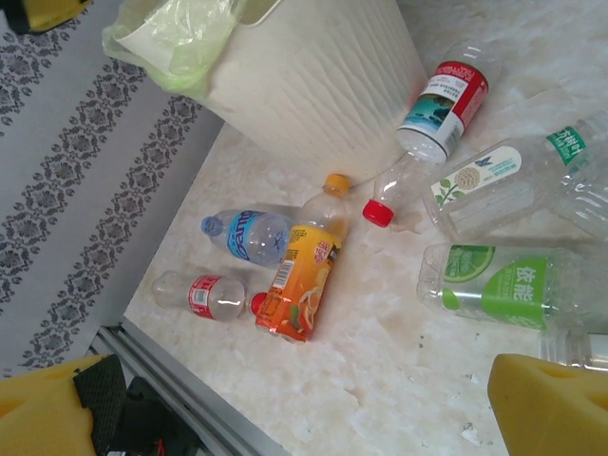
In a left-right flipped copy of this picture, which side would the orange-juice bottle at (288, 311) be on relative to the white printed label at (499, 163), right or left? Right.
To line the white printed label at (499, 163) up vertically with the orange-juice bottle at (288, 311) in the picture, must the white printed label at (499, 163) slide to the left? Yes.
